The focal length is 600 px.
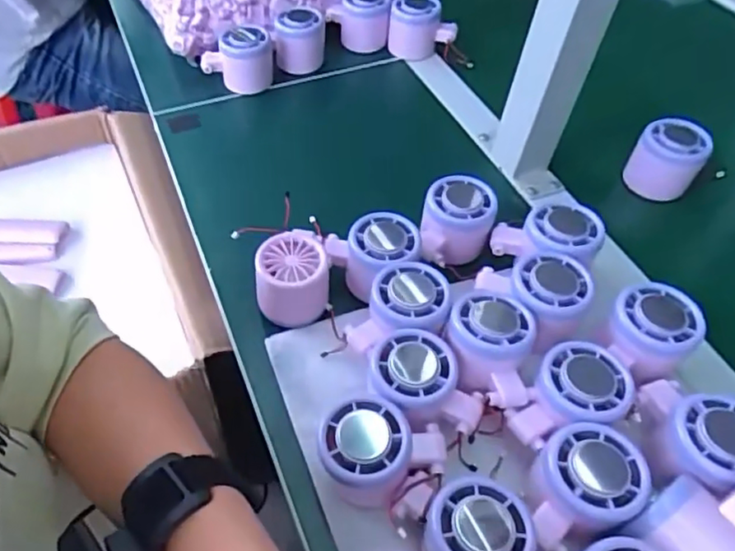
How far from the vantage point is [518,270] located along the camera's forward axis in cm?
44.9

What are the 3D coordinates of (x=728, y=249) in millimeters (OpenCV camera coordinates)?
(518, -37, 944)

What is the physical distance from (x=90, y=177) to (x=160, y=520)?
0.640m

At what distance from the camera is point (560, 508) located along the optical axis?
36.2 centimetres

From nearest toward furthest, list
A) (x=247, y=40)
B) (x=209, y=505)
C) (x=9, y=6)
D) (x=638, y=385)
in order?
(x=209, y=505)
(x=638, y=385)
(x=247, y=40)
(x=9, y=6)

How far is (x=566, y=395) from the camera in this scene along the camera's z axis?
389 mm

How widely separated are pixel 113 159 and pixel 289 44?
29.0 cm

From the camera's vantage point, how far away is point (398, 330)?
1.325 ft

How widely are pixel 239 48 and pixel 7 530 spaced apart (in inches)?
20.54

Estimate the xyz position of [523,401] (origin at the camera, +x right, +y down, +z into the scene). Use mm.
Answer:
(99, 81, 402)

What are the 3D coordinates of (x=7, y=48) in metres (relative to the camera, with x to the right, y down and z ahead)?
(-0.635, -0.403, 0.992)

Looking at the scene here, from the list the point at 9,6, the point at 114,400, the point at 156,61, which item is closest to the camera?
the point at 114,400

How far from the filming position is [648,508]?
35.4 centimetres

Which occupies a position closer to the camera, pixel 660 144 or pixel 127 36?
pixel 660 144

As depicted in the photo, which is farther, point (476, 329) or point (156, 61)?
point (156, 61)

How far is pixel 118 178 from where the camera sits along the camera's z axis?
770mm

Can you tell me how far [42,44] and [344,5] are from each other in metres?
0.644

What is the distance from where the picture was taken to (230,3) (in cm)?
68.2

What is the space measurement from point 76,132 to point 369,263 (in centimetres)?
54.3

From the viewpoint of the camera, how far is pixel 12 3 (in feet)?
3.127

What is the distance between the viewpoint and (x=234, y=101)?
65.9cm

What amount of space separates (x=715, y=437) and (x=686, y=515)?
0.056m

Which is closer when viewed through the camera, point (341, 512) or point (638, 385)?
point (341, 512)
